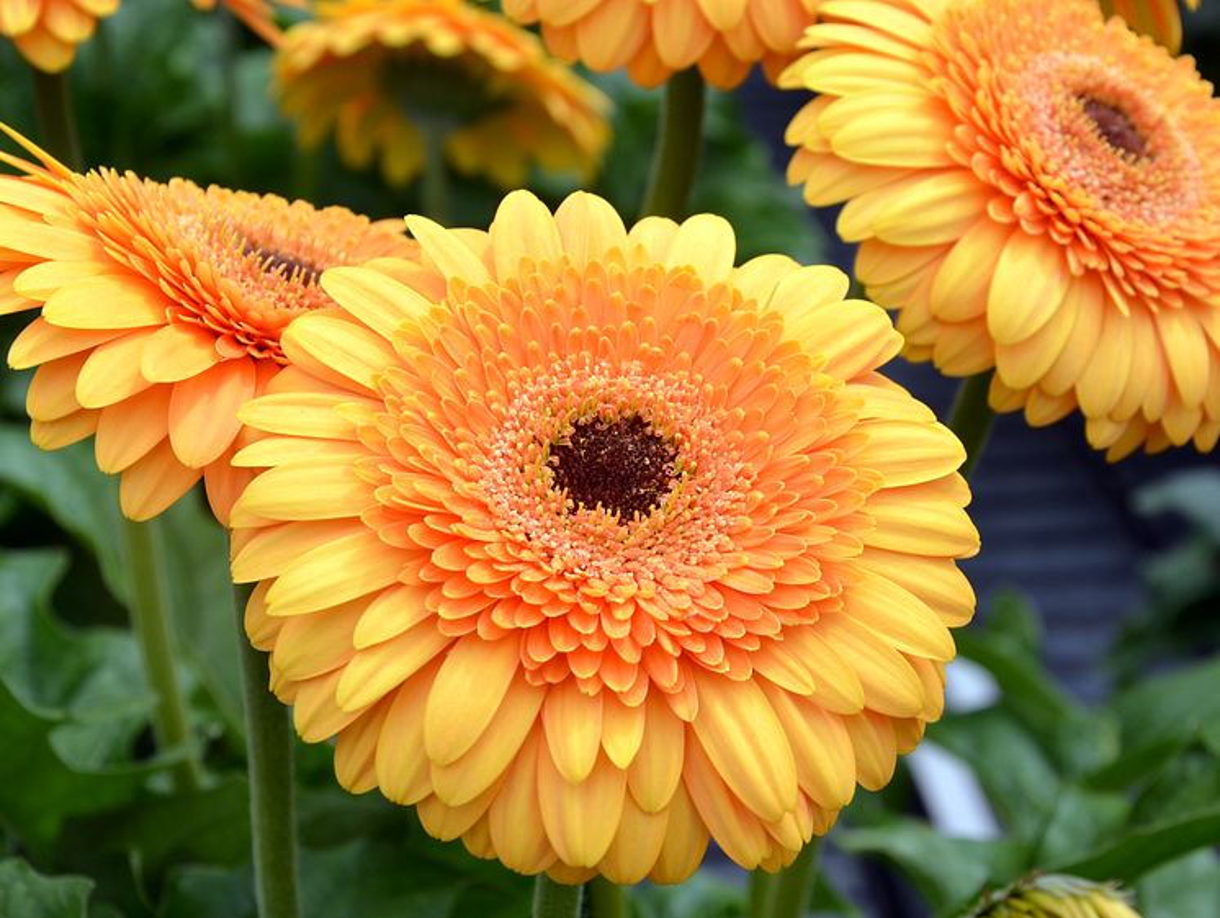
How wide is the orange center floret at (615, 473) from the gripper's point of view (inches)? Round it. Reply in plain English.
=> Close to 3 inches.
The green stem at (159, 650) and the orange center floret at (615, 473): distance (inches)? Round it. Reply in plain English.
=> It comes to 6 inches.
